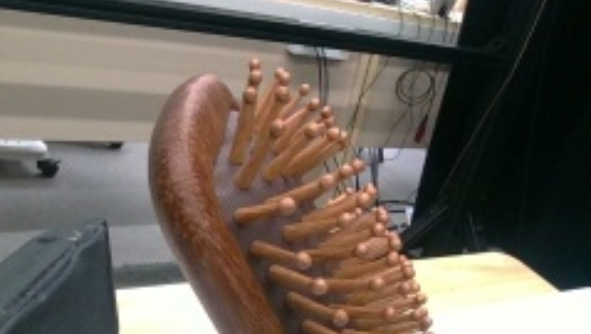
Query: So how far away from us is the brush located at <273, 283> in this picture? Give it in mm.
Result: about 99mm
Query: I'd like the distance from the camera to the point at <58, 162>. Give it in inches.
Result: about 70.9in
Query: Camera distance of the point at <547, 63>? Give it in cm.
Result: about 131.7cm
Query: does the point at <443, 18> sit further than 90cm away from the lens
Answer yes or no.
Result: yes
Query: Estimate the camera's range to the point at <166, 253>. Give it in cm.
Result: about 152.1cm
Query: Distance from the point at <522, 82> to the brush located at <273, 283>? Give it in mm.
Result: about 1346mm
